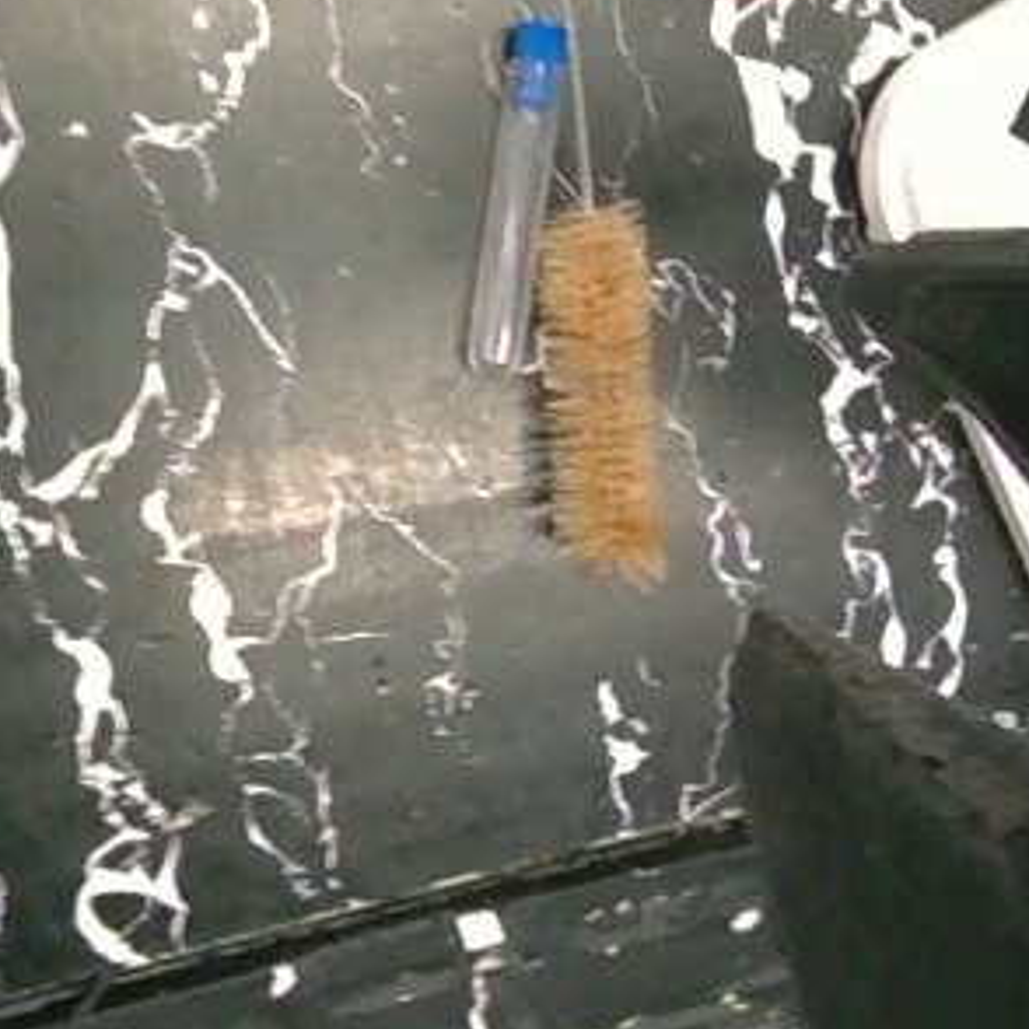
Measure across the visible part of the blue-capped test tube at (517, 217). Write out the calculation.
Actual span ~ 8.4 cm
Endpoints: (496, 371), (545, 17)
Span in the image = sqrt((545 - 496)**2 + (371 - 17)**2) = 357 px
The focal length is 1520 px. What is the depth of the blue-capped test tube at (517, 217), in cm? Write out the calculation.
Depth = focal length * actual span / span in the image = 1520 * 8.4 / 357 = 35.8 cm
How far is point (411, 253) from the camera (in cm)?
36.6
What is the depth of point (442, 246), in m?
0.37
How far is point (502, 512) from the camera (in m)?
0.38
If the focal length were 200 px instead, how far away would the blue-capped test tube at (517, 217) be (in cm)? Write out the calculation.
Depth = focal length * actual span / span in the image = 200 * 8.4 / 357 = 4.7 cm
